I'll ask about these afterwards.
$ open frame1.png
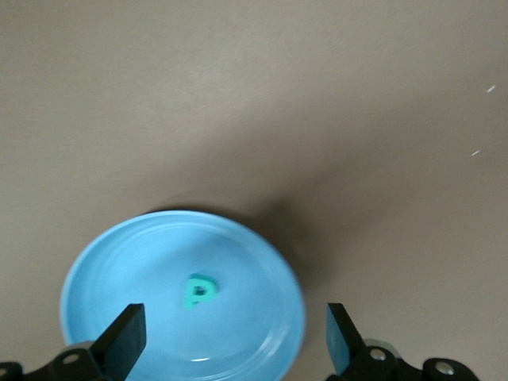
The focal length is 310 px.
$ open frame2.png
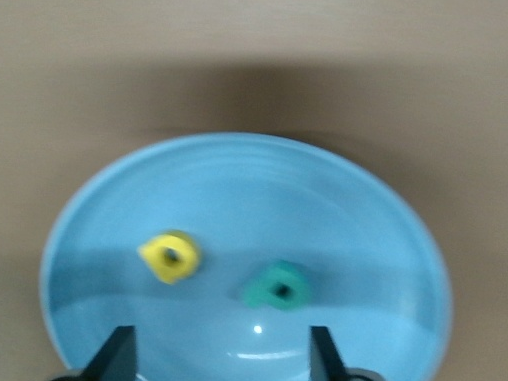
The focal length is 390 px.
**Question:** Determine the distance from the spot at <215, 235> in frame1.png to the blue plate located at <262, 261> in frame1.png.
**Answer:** 45 mm

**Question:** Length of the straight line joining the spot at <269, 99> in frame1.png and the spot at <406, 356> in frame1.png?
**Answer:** 278 mm

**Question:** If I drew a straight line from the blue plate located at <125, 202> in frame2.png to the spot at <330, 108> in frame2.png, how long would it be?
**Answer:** 104 mm

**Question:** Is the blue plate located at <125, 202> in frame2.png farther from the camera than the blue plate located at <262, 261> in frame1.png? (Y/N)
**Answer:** N

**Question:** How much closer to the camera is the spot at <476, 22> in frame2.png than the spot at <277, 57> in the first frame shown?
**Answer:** 71 mm

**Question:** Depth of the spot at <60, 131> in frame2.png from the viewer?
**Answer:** 184 mm

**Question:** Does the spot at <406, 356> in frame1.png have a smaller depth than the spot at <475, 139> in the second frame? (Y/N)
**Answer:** N

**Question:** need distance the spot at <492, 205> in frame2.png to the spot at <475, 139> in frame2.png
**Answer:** 36 mm

